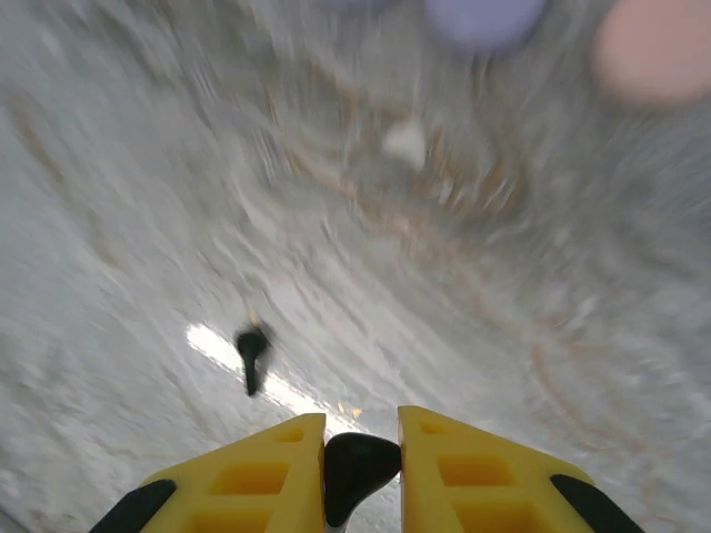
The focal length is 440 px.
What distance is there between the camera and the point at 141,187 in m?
0.22

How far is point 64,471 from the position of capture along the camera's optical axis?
24.2 centimetres

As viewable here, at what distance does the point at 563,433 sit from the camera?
0.613ft

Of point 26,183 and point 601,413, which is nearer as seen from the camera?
point 601,413

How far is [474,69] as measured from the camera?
0.616 feet

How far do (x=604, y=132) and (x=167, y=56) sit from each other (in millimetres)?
209

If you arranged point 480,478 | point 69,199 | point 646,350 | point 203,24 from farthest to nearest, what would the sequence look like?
point 69,199 → point 203,24 → point 646,350 → point 480,478

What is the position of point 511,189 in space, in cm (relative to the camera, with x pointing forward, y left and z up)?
(18.7, -6.7, 3.4)

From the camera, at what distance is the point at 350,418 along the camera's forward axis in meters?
0.21

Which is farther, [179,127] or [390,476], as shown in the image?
[179,127]

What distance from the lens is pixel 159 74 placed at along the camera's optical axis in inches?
8.62

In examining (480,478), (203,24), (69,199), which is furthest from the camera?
(69,199)

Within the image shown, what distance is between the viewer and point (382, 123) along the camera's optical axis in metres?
0.20

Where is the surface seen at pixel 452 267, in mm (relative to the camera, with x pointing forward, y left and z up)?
(193, -43, 0)

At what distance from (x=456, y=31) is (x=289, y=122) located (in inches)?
3.28

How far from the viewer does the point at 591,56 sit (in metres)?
0.18

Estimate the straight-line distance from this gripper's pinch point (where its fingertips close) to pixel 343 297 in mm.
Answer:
113

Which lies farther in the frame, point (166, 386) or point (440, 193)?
point (166, 386)

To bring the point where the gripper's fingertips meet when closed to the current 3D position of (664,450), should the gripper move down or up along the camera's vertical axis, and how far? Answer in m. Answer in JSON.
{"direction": "down", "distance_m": 0.041}

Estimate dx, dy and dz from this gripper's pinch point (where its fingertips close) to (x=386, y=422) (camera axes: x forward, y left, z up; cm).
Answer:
(10.9, -1.3, -3.7)

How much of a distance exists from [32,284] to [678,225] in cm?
32.0

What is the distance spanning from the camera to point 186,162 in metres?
0.22

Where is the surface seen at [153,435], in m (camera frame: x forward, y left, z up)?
(0.229, 0.108, -0.090)

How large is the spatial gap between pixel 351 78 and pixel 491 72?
0.204ft

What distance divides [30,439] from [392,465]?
25.6 cm

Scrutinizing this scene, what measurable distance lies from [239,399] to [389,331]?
84 millimetres

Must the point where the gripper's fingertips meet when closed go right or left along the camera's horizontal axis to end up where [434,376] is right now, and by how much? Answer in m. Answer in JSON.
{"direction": "right", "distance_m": 0.034}
